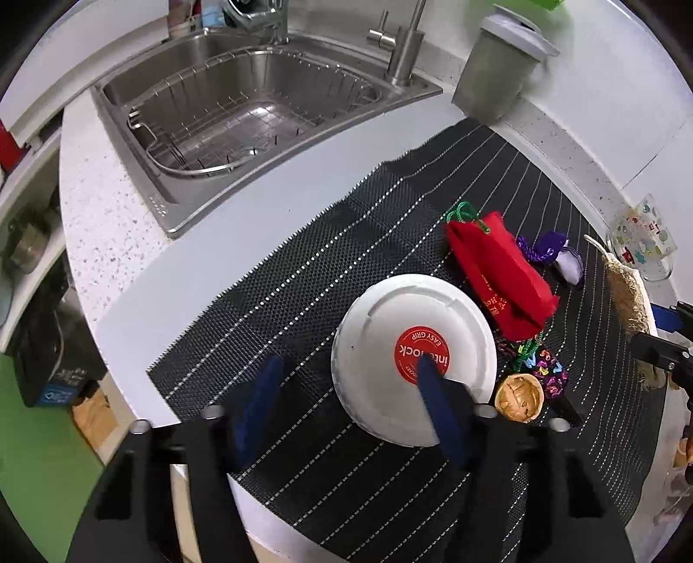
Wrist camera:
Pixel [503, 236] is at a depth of 17 centimetres.
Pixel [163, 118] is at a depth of 29 centimetres.
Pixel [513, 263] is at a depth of 13 centimetres.
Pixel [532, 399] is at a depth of 13 centimetres.
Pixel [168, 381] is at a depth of 12 centimetres.
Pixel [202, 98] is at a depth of 32 centimetres.
